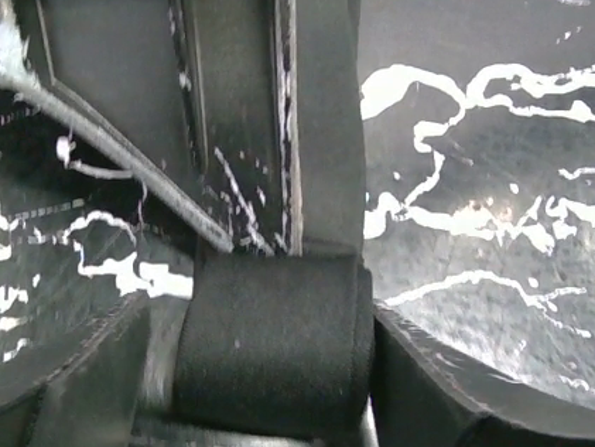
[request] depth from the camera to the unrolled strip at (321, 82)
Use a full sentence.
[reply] The unrolled strip at (321, 82) lies at roughly 18.3 cm from the camera.
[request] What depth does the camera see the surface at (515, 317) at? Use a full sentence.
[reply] From where the picture was taken, the surface at (515, 317) is about 16.9 cm away.
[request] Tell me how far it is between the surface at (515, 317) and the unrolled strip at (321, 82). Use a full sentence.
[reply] Measured point to point, the surface at (515, 317) and the unrolled strip at (321, 82) are 9.5 cm apart.
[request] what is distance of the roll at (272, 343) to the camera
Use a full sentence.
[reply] From the viewpoint of this photo, the roll at (272, 343) is 12.7 cm away.
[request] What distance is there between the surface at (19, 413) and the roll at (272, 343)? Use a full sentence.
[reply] Taking depth into account, the surface at (19, 413) and the roll at (272, 343) are 6.4 cm apart.
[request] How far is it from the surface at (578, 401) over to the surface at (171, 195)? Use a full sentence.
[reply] distance from the surface at (578, 401) to the surface at (171, 195) is roughly 12.9 cm
